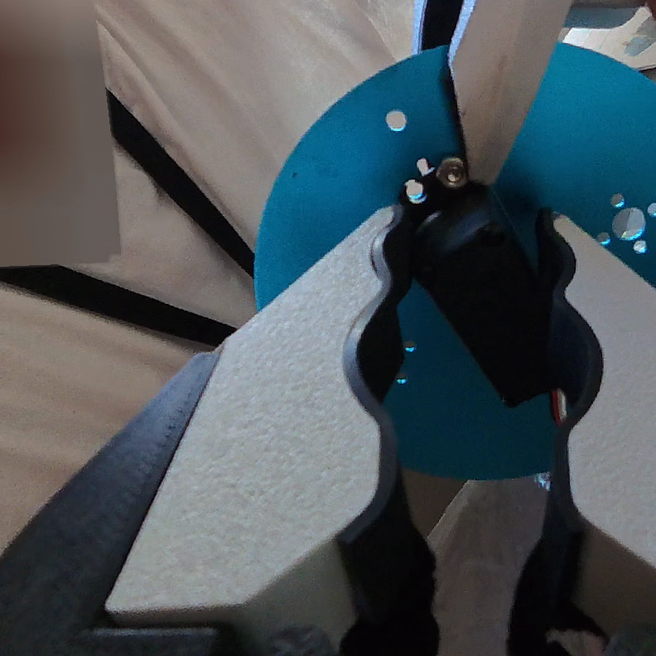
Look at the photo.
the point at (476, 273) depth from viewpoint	13 centimetres.
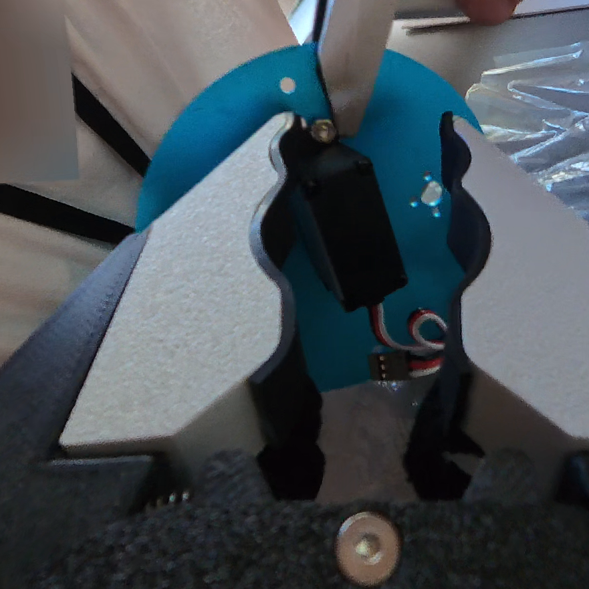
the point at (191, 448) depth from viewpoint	7 centimetres.
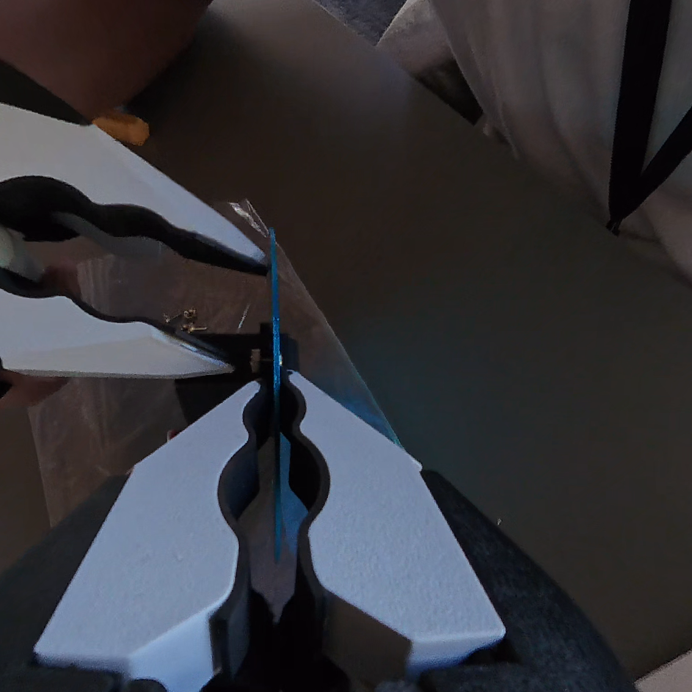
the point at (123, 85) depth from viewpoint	37 centimetres.
